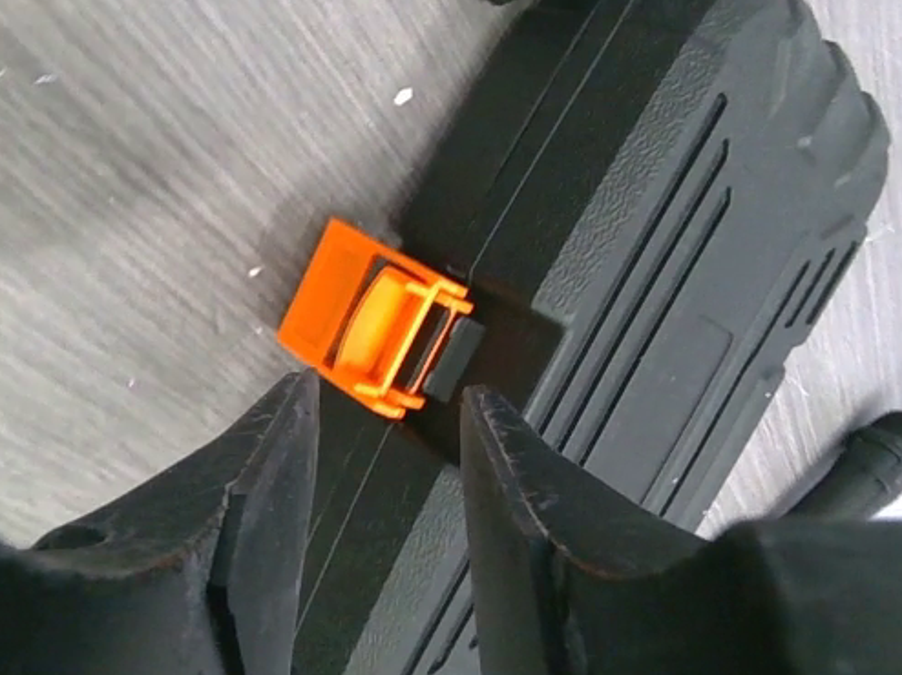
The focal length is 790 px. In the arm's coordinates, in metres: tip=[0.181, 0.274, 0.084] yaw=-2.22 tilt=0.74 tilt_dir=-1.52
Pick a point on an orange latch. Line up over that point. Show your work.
Orange latch: pixel (373, 298)
Going straight down, the gripper lands at: (227, 274)
Error right in the image ≈ 0.022 m
Error up in the image ≈ 0.001 m
Image right, in the arm's axes = (cos(yaw), sin(yaw)) = (cos(-2.22), sin(-2.22)) = (-0.605, -0.797)
Image up, in the arm's axes = (-sin(yaw), cos(yaw)) = (0.797, -0.605)
Move = error right × image right + error up × image up = 0.022 × (-0.605, -0.797) + 0.001 × (0.797, -0.605) = (-0.013, -0.018) m
Target = tip + move = (0.181, 0.274) + (-0.013, -0.018) = (0.168, 0.256) m
Distance to move = √((-0.013)² + (-0.018)²) = 0.022 m
Lined up before the move (within 0.02 m)? 0.022 ≥ 0.02, so no
